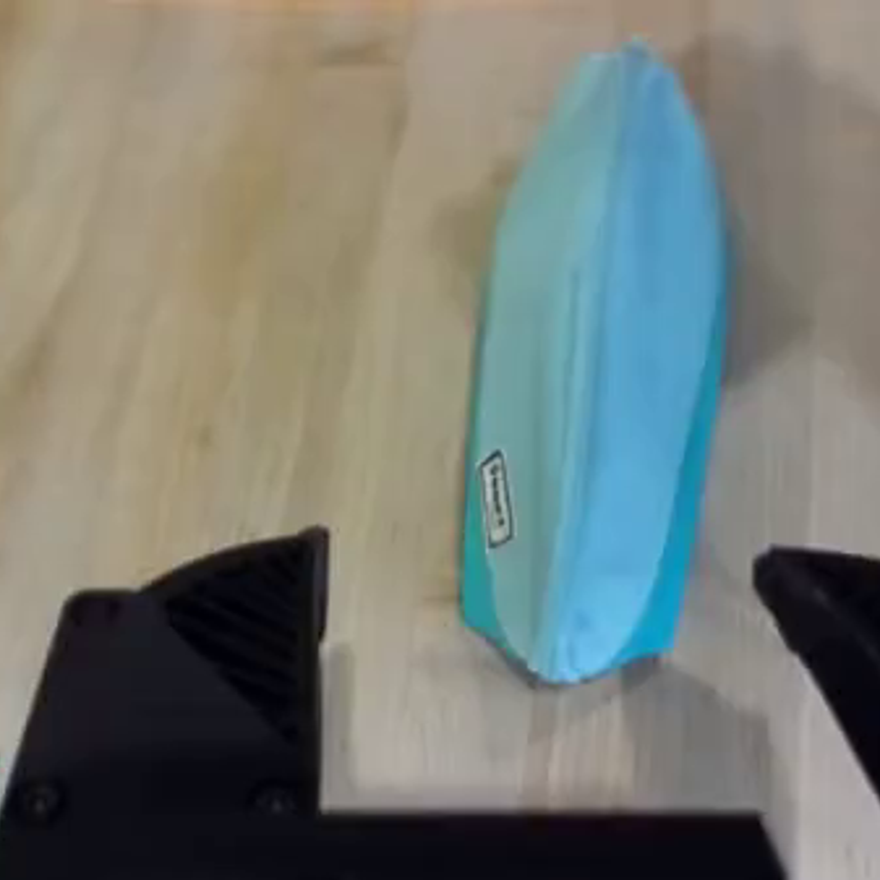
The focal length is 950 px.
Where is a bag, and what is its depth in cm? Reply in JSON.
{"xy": [601, 369], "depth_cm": 30.0}
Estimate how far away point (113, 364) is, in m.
0.425
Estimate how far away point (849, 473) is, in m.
0.361
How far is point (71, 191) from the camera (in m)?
0.459
